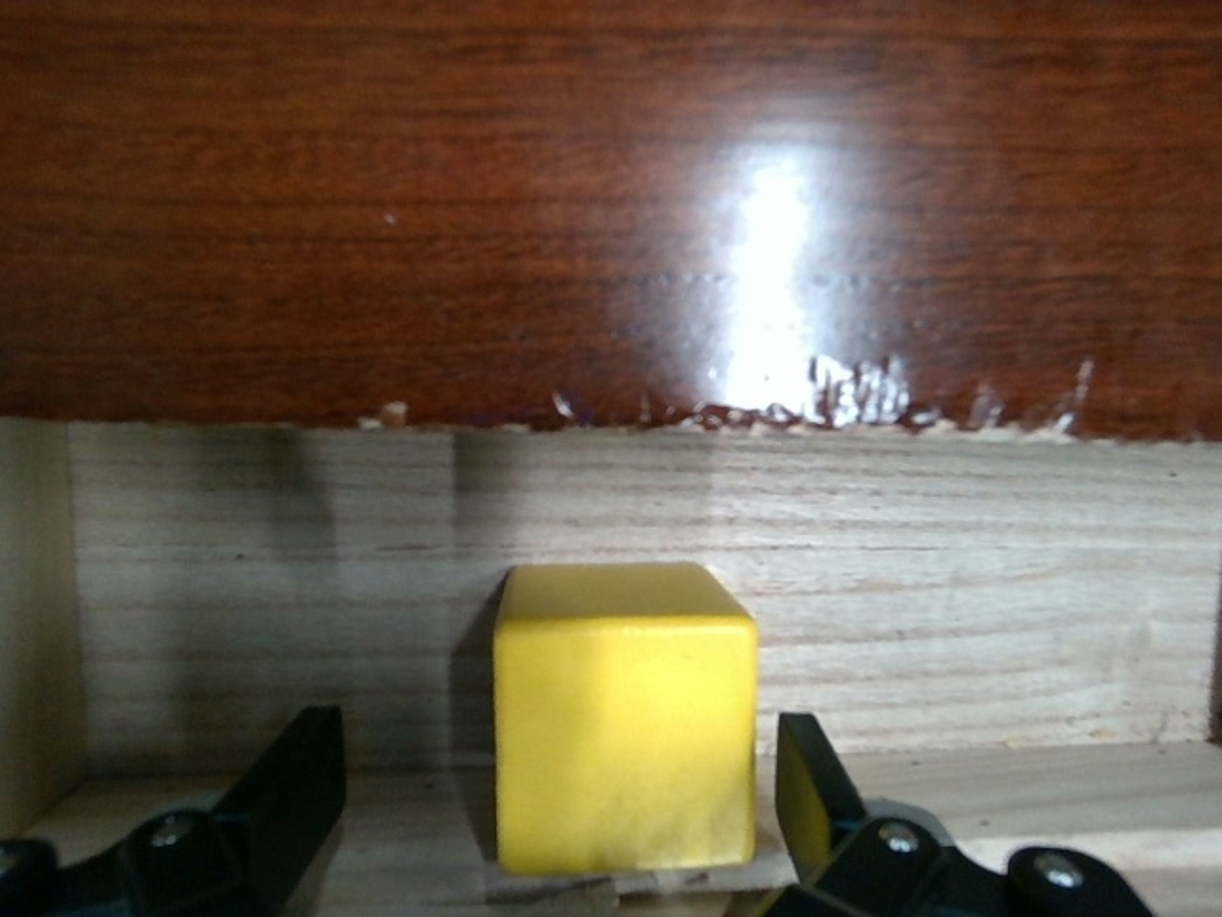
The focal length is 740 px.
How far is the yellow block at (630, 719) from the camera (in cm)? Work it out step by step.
True size ~ 4.9 cm
Edges: (497, 719), (755, 719)
Apparent size = 755 - 497 = 258 px
Depth = focal length * true size / apparent size = 740 * 4.9 / 258 = 14.1 cm
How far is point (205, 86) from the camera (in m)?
0.088
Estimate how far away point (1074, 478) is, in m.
0.193
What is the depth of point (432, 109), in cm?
9.0
